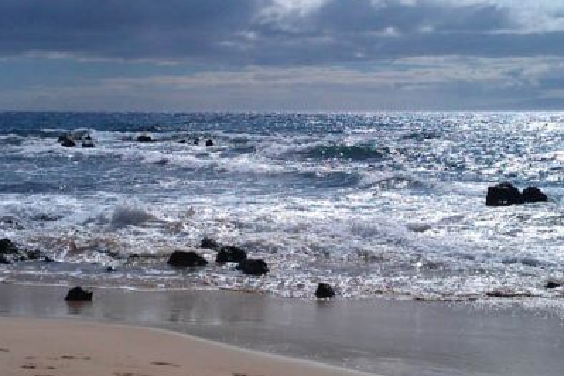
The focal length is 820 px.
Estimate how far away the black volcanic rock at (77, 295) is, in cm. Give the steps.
Endpoints: (65, 295), (93, 295)
Physical span ≈ 36.3 cm
Apparent span = 93 − 65 = 28 px
Distance from the camera = focal length × physical span ÷ apparent span = 820 × 36.3 ÷ 28 = 1063.1 cm
